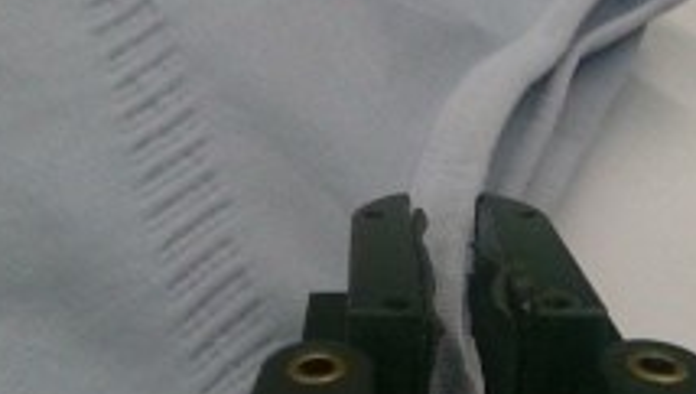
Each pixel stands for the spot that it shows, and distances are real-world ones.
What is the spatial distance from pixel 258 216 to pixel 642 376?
83 millimetres

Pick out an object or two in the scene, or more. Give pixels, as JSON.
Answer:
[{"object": "hem", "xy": [443, 167]}]

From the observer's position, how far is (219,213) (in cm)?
13.2

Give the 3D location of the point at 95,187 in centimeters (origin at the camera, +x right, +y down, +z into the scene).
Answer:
(-4.5, -0.2, 12.8)

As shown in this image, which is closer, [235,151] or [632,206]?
[235,151]

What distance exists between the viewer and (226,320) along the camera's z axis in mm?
123

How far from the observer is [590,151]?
0.726 ft

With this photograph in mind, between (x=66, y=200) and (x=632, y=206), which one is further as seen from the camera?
(x=632, y=206)

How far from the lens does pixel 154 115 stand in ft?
0.458

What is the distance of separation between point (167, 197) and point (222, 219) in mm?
11

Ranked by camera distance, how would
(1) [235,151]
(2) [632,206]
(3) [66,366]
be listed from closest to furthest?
(3) [66,366] < (1) [235,151] < (2) [632,206]

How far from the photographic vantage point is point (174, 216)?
0.423 feet

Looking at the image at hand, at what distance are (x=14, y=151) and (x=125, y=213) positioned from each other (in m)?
0.023

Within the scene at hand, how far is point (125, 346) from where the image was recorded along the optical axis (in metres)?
0.118

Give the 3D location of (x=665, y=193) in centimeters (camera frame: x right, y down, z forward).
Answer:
(9.7, -0.1, 21.1)

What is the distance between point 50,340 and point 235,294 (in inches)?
1.20

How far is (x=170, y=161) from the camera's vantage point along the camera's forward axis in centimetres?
13.5

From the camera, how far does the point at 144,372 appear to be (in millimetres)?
117
